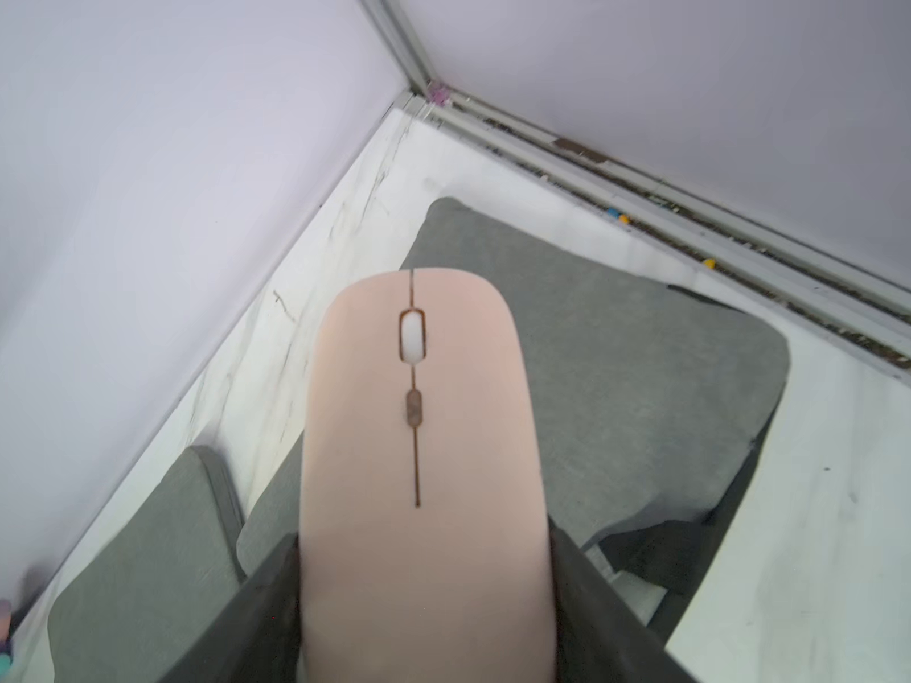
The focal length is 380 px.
Locate the mouse with one point. Answer 'skip' if you can't see it.
x=421, y=473
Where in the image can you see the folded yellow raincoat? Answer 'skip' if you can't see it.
skip
